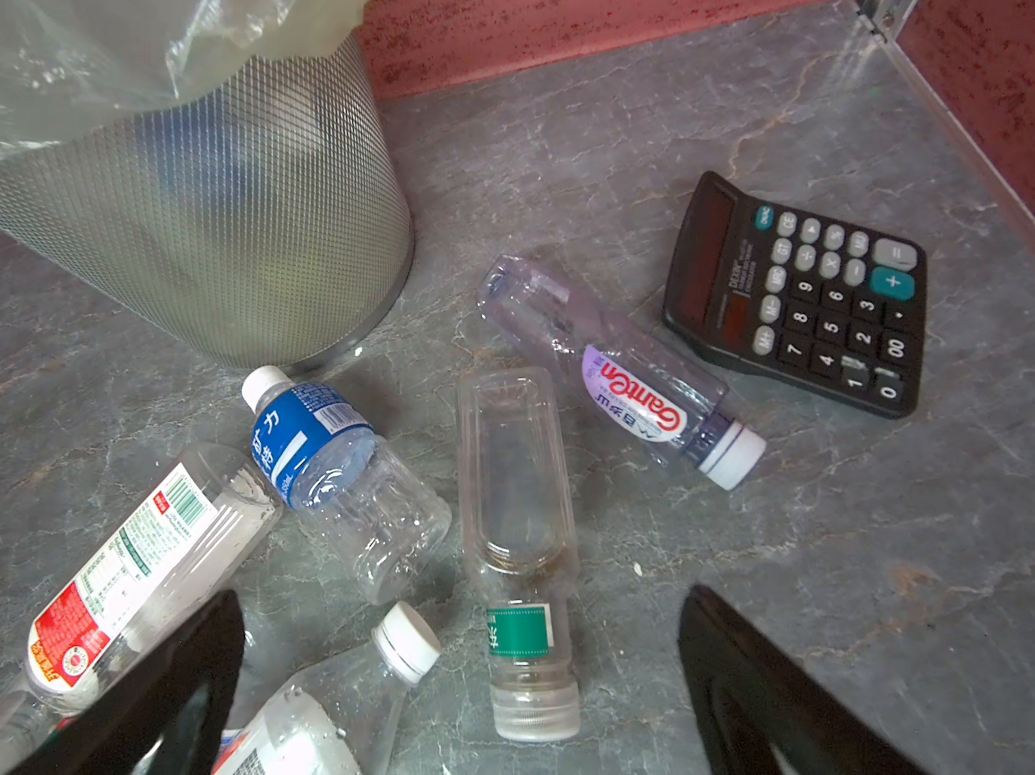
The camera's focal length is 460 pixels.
Excluding the object nearer the right edge of the view, which one remains, the white cap at 405,640 or the black calculator? Answer in JSON.
Answer: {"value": "the white cap"}
If a claw at its widest opening fit the black calculator with no room to spare, could it pick up the white cap at 405,640? Answer in JSON.
Answer: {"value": "yes"}
Numbering the items starting from the image's right edge, which gets number 1, the white cap at 405,640 or the black calculator? Answer in JSON.
Answer: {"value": "the black calculator"}
If you stood beside the camera facing the same way as the lens, which side is the blue-labelled bottle at 360,503 on, right or left? Answer in JSON.
Answer: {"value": "left"}
